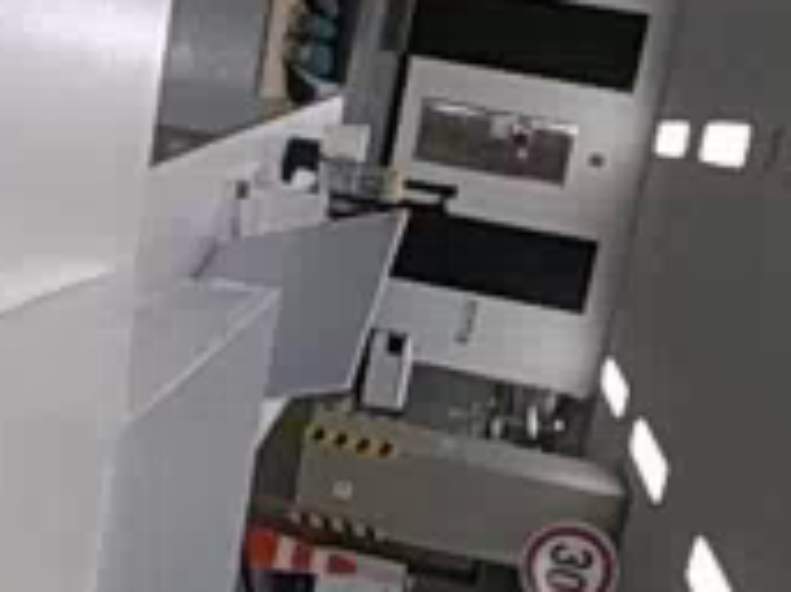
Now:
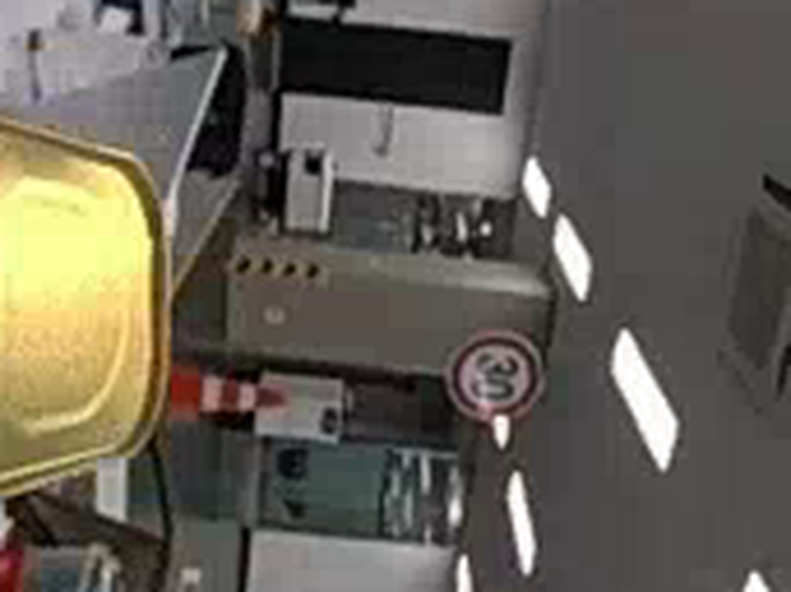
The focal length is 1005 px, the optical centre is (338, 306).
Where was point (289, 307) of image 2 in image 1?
[358, 482]
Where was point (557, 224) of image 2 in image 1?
[634, 425]
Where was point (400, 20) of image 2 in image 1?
[491, 215]
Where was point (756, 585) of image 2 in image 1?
out of view
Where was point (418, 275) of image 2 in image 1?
[490, 462]
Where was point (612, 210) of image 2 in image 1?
[692, 416]
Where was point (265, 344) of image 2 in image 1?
[333, 516]
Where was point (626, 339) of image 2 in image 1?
[702, 547]
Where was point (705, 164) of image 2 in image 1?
out of view
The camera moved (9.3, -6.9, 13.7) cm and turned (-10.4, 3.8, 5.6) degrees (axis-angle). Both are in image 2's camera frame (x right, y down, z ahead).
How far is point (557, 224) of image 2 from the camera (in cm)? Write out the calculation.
In image 1: (634, 425)
Lens distortion: small
Without the rotation = (634, 425) rotated by (10.4, -3.8, -5.6) degrees = (563, 216)
Disparity in y = 216 − 224 = -8 px, too small to triangulate
Depth by eye ≈ 868.0 cm
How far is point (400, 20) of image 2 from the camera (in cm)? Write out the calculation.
In image 1: (491, 215)
Lens distortion: small
Without the rotation = (491, 215) rotated by (10.4, -3.8, -5.6) degrees = (409, 16)
Disparity in x = 409 − 400 = 9 px, too small to triangulate
Depth by eye ≈ 1038.5 cm
